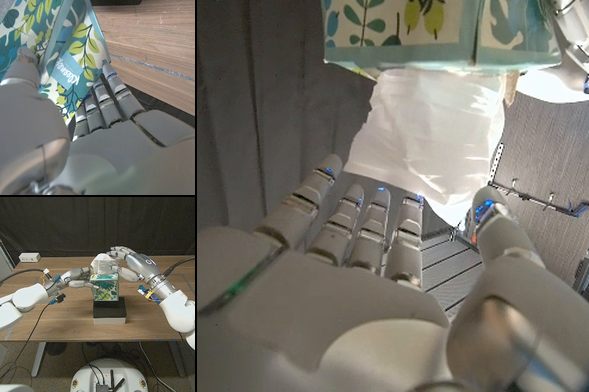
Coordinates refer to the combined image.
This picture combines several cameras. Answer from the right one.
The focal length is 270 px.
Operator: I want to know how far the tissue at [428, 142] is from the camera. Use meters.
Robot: ~0.157 meters
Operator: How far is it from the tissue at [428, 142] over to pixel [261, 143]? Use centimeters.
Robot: ~57.8 centimeters
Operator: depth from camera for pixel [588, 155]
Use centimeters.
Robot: ~174.2 centimeters
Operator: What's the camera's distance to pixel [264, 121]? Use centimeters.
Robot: ~62.0 centimeters
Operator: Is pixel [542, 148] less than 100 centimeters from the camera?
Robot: No
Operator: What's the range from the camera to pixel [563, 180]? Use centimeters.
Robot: ~188.2 centimeters
